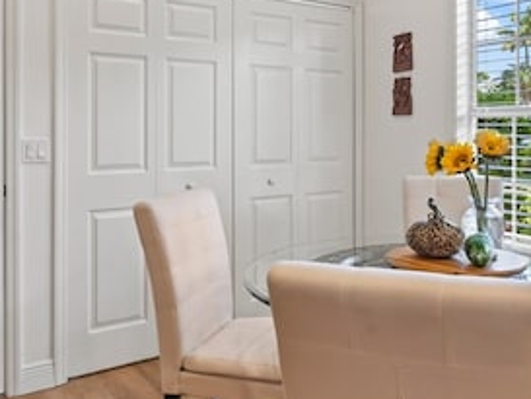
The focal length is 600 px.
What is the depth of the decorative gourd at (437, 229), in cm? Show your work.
Opposite edges: (431, 197), (450, 259)
Physical span ≈ 21.8 cm
Span in the image = √((450 − 431)² + (259 − 197)²) = 65 px
Depth = focal length × physical span / span in the image = 600 × 21.8 / 65 = 201.2 cm
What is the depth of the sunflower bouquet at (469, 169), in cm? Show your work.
Opposite edges: (481, 129), (481, 231)
Physical span ≈ 34.0 cm
Span in the image = 231 − 129 = 102 px
Depth = focal length × physical span / span in the image = 600 × 34.0 / 102 = 200.0 cm
